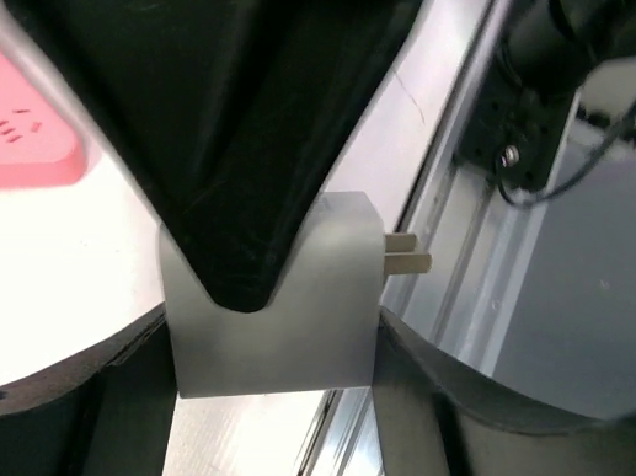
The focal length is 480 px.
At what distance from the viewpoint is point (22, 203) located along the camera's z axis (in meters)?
0.300

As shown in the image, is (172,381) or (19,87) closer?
(172,381)

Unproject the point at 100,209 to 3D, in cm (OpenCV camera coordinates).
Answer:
(-14.2, -1.8, 30.7)

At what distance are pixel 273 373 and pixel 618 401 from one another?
302mm

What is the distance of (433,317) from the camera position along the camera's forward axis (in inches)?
12.74

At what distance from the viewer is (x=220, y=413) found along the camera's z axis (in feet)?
0.950

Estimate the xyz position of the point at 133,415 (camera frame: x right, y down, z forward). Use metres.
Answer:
(-0.039, 0.037, 0.098)

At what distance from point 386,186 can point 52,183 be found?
0.727 feet

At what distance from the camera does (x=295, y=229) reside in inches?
4.19

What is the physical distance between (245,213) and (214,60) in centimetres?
3.2

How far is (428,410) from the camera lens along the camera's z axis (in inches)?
3.26

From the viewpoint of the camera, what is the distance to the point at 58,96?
31.9cm

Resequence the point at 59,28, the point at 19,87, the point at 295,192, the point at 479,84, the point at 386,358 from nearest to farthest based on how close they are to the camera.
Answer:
the point at 59,28 < the point at 295,192 < the point at 386,358 < the point at 19,87 < the point at 479,84

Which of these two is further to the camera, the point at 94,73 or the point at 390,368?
the point at 390,368

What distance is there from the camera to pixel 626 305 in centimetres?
34.7

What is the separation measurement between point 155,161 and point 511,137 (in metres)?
0.315

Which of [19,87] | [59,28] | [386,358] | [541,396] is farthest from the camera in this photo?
[541,396]

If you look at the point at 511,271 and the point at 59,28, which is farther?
the point at 511,271

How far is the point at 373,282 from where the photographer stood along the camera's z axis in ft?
0.409

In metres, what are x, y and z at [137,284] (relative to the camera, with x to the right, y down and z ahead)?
(-0.115, 0.030, 0.300)

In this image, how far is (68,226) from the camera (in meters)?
0.301

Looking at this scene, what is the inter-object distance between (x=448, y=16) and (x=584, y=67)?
11.6cm

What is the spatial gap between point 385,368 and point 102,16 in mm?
97
